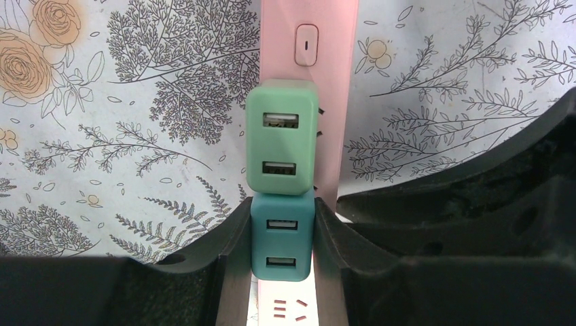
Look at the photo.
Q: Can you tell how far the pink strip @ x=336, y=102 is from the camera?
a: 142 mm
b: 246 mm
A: a
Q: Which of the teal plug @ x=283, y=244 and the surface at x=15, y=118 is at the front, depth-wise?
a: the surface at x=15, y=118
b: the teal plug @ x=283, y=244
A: b
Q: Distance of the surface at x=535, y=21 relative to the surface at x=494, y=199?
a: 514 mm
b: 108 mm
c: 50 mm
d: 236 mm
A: b
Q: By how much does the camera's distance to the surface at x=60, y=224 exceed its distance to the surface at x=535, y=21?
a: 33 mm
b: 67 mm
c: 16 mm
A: b
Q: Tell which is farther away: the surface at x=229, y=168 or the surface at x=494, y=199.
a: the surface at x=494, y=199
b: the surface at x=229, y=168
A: b
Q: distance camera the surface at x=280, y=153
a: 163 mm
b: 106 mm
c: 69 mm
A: b
